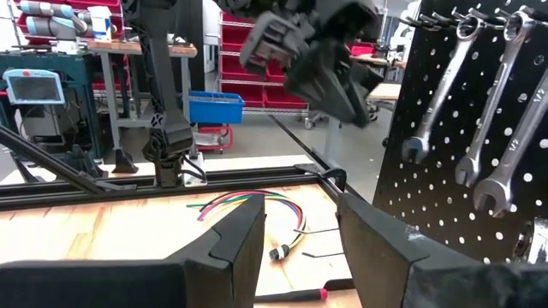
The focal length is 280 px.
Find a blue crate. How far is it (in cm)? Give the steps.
Location: (214, 108)
Endpoints: (189, 107), (242, 107)
Span in the image = 242 - 189 = 53 px
Actual span: about 47.8 cm
Distance = focal length * actual span / span in the image = 280 * 47.8 / 53 = 252.5 cm
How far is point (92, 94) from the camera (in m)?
2.15
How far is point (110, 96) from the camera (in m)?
2.16
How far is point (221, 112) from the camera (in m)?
2.56
